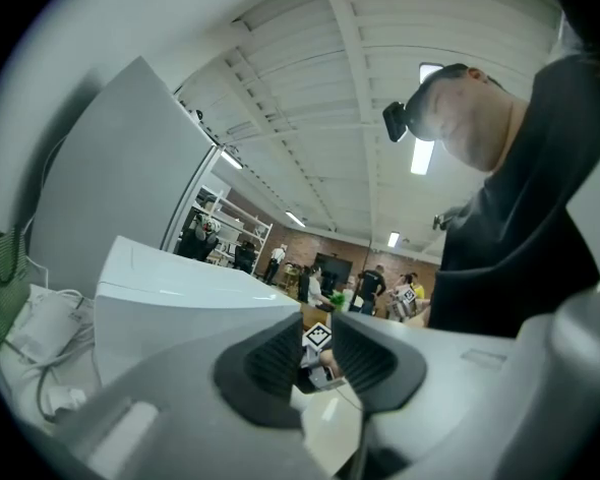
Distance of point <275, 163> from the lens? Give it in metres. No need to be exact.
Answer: 2.92 m
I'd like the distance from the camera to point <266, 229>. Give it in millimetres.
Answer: 4203 mm
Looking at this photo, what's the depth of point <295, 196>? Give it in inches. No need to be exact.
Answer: 162 in
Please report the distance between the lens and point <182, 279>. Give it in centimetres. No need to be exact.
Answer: 26 cm
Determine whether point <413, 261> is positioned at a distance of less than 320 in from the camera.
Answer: yep
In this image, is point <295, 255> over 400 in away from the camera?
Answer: nope
